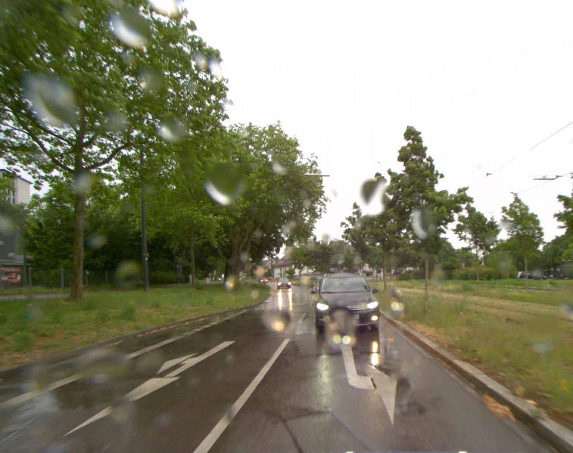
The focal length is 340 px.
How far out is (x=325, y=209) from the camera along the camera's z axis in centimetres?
3205

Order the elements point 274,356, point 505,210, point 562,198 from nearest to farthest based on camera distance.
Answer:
point 274,356 → point 562,198 → point 505,210

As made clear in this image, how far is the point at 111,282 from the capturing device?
104 ft

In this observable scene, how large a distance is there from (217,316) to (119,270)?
21028mm

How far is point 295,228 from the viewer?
36890mm

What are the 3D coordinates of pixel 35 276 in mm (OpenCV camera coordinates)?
(-16823, 3713, 26656)

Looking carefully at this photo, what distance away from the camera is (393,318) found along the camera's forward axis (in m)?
10.4

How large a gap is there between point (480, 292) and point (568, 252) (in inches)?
2611

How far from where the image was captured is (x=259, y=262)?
55907 millimetres

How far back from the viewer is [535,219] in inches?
738

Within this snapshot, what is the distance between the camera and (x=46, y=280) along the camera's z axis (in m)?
26.0

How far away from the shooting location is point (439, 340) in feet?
22.1

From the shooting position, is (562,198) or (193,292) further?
(193,292)

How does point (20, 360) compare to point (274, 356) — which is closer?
point (274, 356)

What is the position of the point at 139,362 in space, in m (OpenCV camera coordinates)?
(-3.04, 2.89, 7.43)

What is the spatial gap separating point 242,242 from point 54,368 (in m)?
30.0

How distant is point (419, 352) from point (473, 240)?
22.0 meters

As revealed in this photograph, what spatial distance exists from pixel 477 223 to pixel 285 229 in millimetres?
21635

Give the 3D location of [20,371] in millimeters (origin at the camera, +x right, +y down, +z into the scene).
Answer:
(-4860, 2757, 6968)

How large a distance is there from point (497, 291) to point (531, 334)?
15.3 m

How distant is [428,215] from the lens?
10.3 metres

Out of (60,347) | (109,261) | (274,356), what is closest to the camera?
(274,356)
